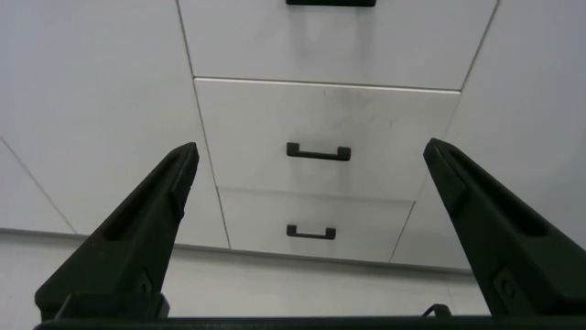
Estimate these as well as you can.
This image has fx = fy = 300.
<question>Work out how far the point at (81, 93) is from the point at (133, 209). (Unit: cm)</question>
<answer>46.9 centimetres.</answer>
<question>In this image, is the point at (107, 152) over 20 centimetres away from the camera? Reply YES or NO.</question>
<answer>YES.</answer>
<question>the depth at the point at (133, 209), in cm?</question>
<answer>8.9 centimetres.</answer>
<question>Of the point at (385, 99) and the point at (200, 307), which sits deeper in the scene?</question>
<answer>The point at (200, 307).</answer>
<question>Relative to the camera, is the point at (333, 300) farther off than the point at (81, 93)? Reply YES or NO.</question>
<answer>YES.</answer>
